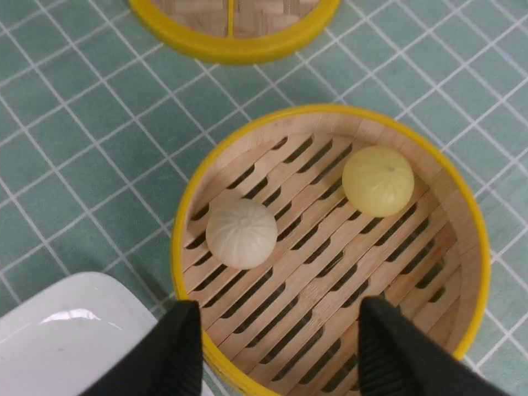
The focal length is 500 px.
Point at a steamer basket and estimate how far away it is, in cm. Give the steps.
Pixel: (410, 256)
Opposite edges: (172, 250), (488, 250)
Size in pixels = 488 - 172 = 316 px
Physical size: about 22.3 cm
Depth = focal length * physical size / size in pixels = 500 * 22.3 / 316 = 35.3 cm
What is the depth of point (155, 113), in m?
0.454
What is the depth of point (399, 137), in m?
0.390
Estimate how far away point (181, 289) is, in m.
0.333
